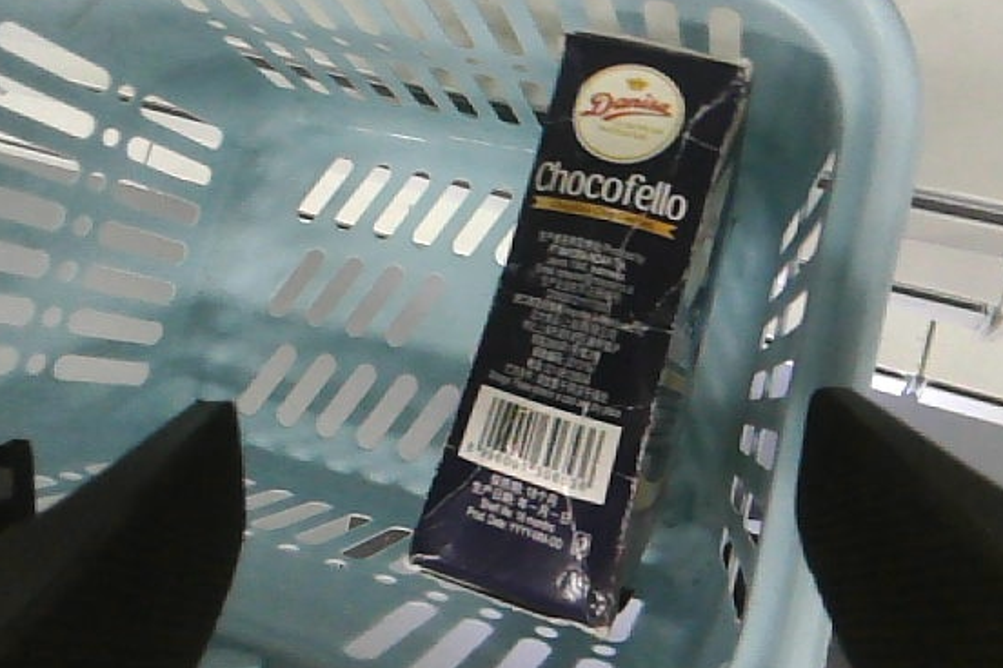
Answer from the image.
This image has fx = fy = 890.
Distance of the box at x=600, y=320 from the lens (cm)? Roughly 17.6 centimeters
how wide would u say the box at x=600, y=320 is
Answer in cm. Roughly 3.8 centimeters
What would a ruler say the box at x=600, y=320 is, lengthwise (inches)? Roughly 4.6 inches
